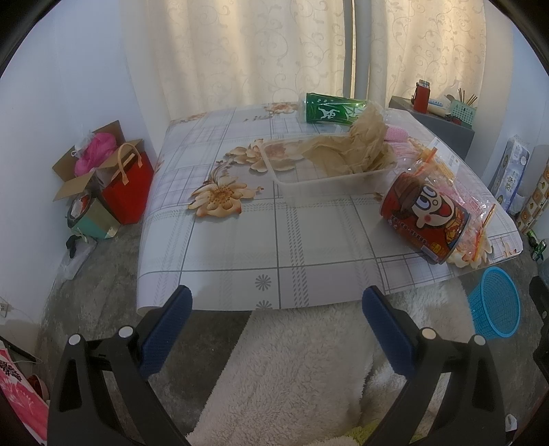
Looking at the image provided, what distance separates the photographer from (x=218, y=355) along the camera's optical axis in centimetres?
56.1

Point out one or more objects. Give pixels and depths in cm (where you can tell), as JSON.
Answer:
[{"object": "green bottle", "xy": [329, 109], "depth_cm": 38.8}, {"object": "tabletop", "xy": [240, 247], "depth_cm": 21.7}, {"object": "crumpled brown paper", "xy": [360, 151], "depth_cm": 23.5}, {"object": "clear tray", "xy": [322, 178]}]

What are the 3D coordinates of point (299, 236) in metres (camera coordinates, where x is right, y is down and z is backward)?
(0.027, 0.007, -0.222)

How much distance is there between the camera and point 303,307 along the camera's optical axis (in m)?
0.176

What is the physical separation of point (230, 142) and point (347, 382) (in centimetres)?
42.2

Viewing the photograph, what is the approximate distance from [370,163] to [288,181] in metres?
0.115

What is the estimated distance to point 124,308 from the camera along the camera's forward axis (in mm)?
687

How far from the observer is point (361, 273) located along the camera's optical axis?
18.7cm

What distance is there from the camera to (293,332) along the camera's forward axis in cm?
16.5

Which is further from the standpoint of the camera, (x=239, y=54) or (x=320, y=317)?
(x=239, y=54)

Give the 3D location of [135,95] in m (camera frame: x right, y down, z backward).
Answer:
(-0.789, -0.766, -0.822)

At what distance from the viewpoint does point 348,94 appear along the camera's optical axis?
3.193 feet

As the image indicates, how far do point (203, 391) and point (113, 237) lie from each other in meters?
0.966

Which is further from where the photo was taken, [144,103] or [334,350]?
[144,103]

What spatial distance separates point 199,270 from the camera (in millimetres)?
201

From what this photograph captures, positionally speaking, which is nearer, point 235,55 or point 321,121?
point 321,121

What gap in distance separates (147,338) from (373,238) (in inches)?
8.64

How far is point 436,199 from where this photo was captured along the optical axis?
0.536ft
